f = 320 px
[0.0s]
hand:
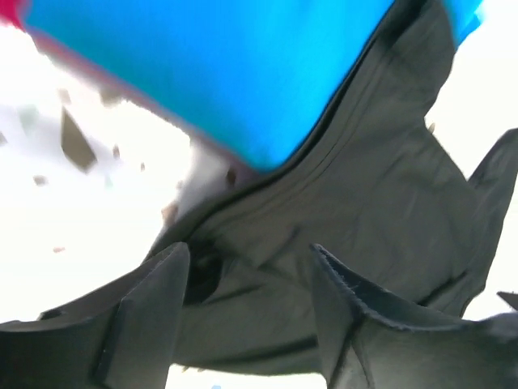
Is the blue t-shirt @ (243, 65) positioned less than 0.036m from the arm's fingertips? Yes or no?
no
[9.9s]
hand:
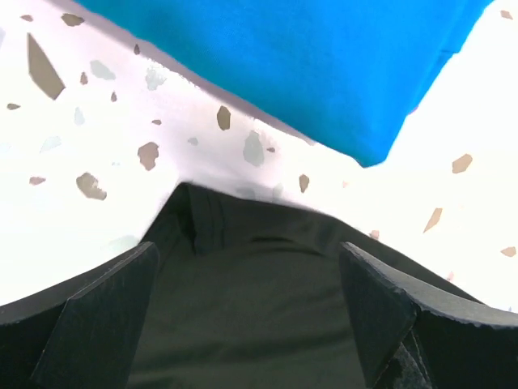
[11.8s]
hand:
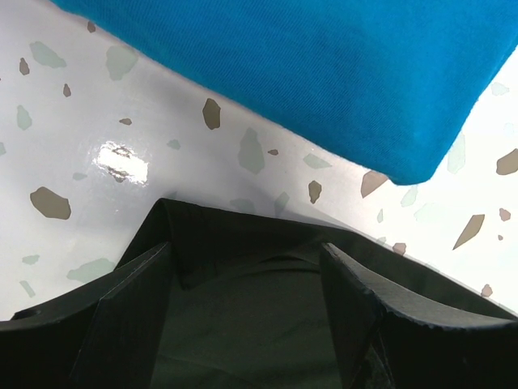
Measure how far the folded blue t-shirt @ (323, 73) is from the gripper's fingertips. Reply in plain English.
From the fingertips, the distance to the folded blue t-shirt @ (323, 73) comes to 0.090m.
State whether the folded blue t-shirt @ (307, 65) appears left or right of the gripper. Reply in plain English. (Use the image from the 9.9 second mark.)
With respect to the fingers, the folded blue t-shirt @ (307, 65) is located on the right.
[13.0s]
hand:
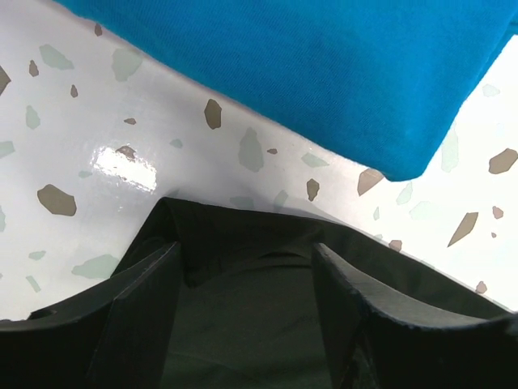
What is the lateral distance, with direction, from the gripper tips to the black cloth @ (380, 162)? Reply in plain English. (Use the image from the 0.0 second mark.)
The lateral move that lines the hand up with the black cloth @ (380, 162) is 0.128m to the right.
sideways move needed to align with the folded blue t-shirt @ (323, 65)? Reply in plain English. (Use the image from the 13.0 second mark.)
Measured left/right from the fingertips, the folded blue t-shirt @ (323, 65) sits 0.025m to the right.
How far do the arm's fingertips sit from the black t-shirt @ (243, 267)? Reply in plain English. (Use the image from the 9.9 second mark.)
The separation between the fingertips and the black t-shirt @ (243, 267) measures 0.073m.
